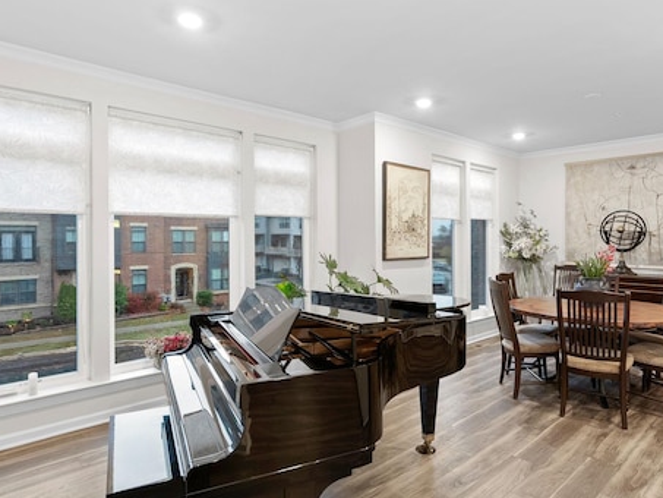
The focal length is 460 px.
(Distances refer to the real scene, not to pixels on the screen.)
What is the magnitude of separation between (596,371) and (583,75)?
2269 mm

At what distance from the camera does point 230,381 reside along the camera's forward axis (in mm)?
1821

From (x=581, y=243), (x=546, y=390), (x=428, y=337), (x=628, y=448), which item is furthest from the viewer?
(x=581, y=243)

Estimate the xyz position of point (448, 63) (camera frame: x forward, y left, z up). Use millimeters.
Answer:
(3334, -860, 1354)

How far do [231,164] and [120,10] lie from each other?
1.75m

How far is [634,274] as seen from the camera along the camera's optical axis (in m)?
5.39

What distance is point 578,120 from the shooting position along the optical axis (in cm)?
481

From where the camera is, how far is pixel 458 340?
2564 millimetres

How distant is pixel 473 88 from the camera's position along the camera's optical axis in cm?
386

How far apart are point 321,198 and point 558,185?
3.57 metres

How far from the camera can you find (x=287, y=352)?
7.25 ft

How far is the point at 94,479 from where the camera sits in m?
2.74

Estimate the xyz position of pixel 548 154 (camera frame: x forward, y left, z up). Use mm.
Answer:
(6401, -3077, 1338)

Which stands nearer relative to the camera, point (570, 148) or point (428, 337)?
point (428, 337)

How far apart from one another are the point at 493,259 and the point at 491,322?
0.88m

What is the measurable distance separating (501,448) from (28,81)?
4.02 meters

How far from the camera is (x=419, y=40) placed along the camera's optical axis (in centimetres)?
295

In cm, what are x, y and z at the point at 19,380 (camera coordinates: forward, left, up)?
(335, 219, -92)

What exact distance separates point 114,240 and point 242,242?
108 cm

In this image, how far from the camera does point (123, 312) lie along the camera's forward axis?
3.78m

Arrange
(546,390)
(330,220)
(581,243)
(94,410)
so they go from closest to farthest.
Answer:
(94,410), (546,390), (330,220), (581,243)

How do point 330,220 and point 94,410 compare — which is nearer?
point 94,410

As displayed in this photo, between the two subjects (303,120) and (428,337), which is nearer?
(428,337)
